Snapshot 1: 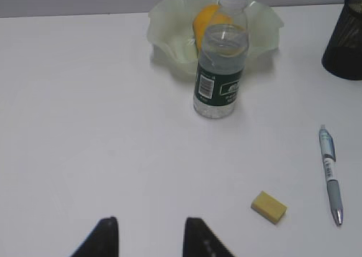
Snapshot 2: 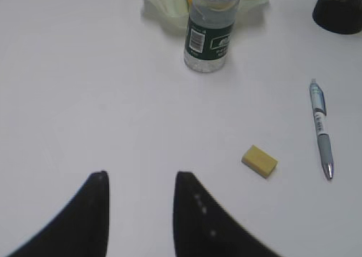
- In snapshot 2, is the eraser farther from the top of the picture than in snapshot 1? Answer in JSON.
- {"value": "no"}
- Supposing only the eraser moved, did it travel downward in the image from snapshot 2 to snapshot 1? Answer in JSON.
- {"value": "yes"}
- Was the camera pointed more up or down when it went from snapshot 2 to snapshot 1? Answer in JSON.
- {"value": "up"}
